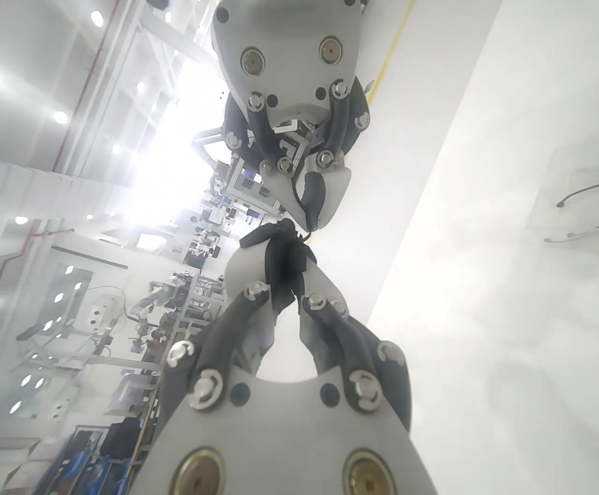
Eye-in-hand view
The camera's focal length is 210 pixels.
Point [321, 48] and point [443, 293] differ in depth, and the closer of them is point [321, 48].
Along the camera's viewing axis, point [514, 231] is twenty-six centimetres out.
From the look of it, point [350, 192] is one hundred eighty-two centimetres from the camera.
Looking at point [499, 51] and point [317, 244], what sits nearer the lens is point [499, 51].
